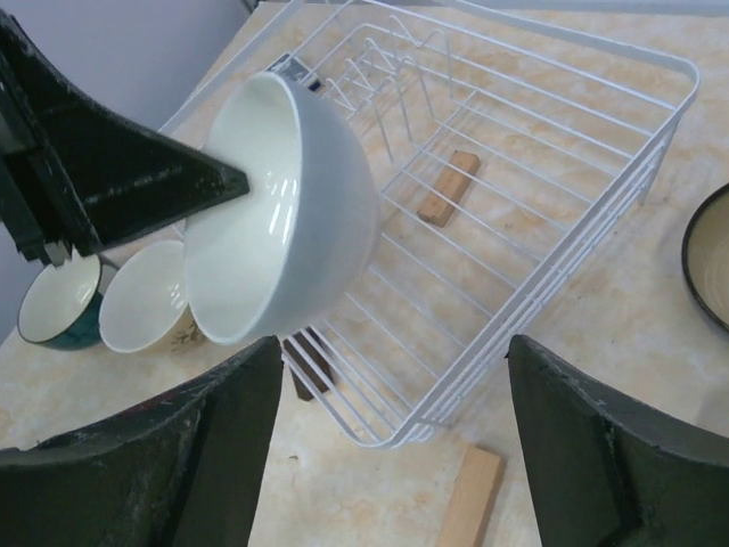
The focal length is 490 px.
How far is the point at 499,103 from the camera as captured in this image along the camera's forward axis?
48.8 centimetres

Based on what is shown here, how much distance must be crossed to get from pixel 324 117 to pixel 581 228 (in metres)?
0.16

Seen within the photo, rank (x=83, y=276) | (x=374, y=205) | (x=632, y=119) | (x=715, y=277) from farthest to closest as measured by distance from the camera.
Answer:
(x=83, y=276) → (x=632, y=119) → (x=715, y=277) → (x=374, y=205)

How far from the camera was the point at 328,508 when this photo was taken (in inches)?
14.98

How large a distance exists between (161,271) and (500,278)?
0.34 meters

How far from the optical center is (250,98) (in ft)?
0.78

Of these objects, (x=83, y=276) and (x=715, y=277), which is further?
(x=83, y=276)

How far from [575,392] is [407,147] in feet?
1.47

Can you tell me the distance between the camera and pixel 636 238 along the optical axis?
0.37 m

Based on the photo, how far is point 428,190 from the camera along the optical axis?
1.568 ft

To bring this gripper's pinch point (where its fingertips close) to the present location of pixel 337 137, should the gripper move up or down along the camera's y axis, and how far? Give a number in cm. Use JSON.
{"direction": "up", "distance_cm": 7.5}

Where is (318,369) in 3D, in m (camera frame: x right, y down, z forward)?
(-0.039, 0.082, 0.426)

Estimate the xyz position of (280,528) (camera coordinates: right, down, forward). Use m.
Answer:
(-0.065, 0.200, 0.391)

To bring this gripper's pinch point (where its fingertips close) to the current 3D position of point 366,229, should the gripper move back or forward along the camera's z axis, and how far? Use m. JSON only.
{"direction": "forward", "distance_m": 0.058}

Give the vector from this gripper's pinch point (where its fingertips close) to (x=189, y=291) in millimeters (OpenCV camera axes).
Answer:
(-96, -13, 106)

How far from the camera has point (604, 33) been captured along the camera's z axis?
47.0 cm

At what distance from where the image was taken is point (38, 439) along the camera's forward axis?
0.56 meters

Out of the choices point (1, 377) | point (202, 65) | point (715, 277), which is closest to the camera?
point (715, 277)

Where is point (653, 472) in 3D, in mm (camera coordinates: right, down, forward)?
(39, 27, 62)

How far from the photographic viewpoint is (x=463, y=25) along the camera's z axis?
1.857 feet

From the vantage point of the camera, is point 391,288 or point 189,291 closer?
point 189,291

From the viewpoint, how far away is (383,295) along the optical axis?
447 mm

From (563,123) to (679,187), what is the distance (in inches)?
4.80

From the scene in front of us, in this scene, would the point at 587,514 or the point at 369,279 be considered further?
the point at 369,279

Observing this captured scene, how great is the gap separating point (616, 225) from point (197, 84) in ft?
2.25

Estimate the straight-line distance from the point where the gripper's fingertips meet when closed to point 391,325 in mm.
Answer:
282

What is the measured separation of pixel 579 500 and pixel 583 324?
0.29 metres
